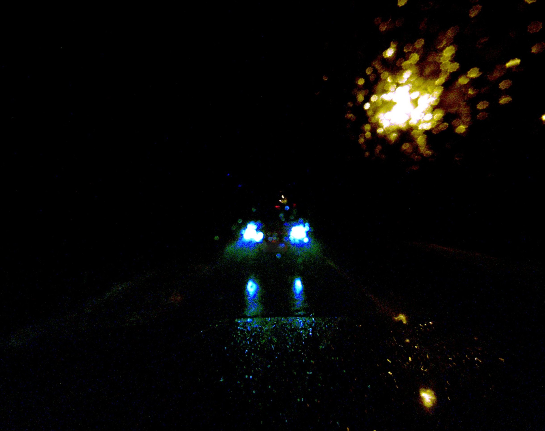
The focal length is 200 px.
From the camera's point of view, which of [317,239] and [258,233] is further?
[317,239]

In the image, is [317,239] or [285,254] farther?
[317,239]

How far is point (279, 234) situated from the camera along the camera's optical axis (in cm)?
603

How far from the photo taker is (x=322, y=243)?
9.85 m

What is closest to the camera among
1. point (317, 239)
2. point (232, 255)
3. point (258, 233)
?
point (258, 233)

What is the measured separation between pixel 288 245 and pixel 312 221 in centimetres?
2271

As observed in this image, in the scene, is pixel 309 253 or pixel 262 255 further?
pixel 309 253

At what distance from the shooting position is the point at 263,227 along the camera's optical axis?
6791mm

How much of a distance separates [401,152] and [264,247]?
1044 cm

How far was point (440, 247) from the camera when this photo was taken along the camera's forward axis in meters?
8.52

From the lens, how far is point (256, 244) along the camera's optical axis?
597cm

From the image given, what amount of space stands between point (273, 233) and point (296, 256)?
3.05ft

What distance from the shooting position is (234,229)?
58.4ft

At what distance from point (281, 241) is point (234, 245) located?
14.5 feet

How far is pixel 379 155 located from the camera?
43.8ft

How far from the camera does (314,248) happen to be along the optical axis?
8708 mm

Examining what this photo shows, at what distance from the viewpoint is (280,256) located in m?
5.85

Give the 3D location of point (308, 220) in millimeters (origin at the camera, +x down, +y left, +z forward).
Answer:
(762, -5071, 28396)

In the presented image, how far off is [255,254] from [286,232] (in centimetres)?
112

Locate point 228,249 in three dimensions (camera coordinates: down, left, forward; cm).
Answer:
(146, 187, 869)

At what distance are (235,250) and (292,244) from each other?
369cm

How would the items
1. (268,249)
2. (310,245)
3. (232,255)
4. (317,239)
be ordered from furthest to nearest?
1. (317,239)
2. (310,245)
3. (232,255)
4. (268,249)

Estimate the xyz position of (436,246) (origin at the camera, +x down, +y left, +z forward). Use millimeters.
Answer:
(1307, -6824, 8479)
